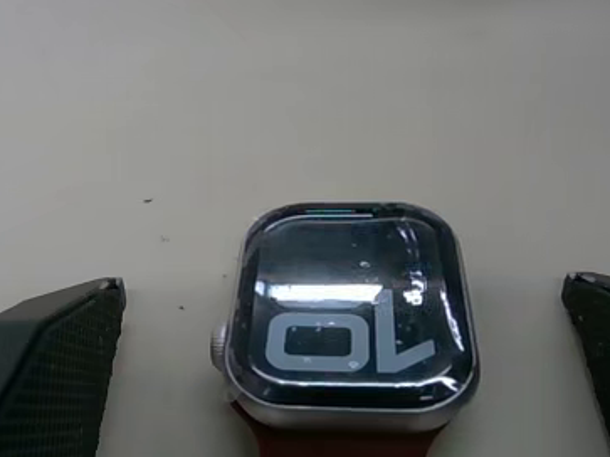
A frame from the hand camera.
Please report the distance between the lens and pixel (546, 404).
0.097 m.
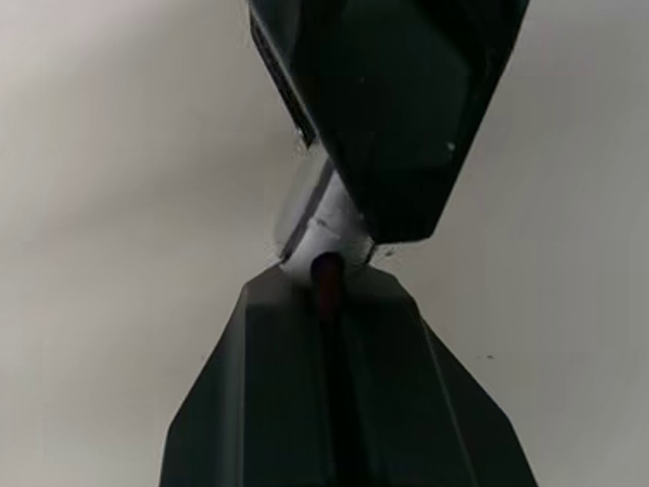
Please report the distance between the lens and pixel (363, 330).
0.074 m.
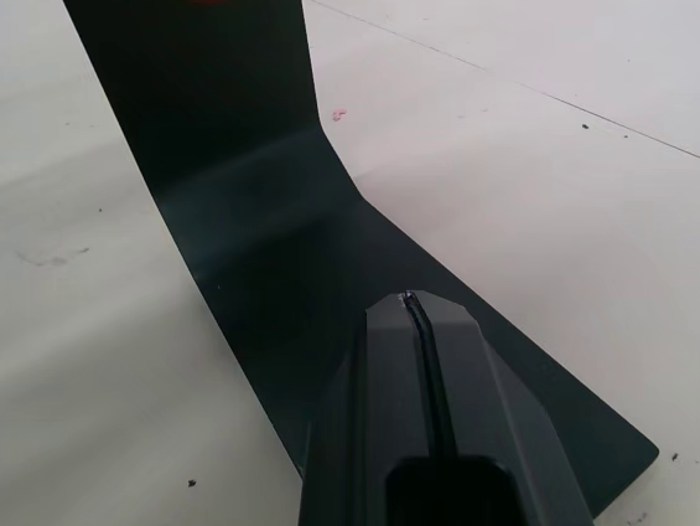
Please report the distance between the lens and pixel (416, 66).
0.218 m.
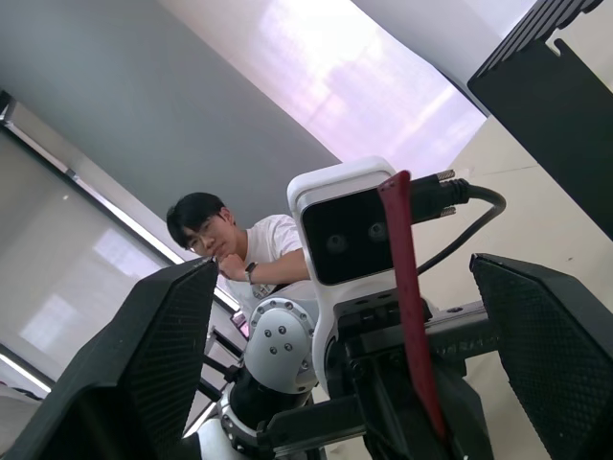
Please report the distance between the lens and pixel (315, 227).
0.156 m.
